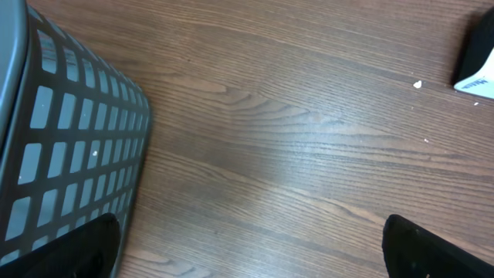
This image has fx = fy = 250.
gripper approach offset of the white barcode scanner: 259 mm
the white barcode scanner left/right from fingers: 299 mm to the right
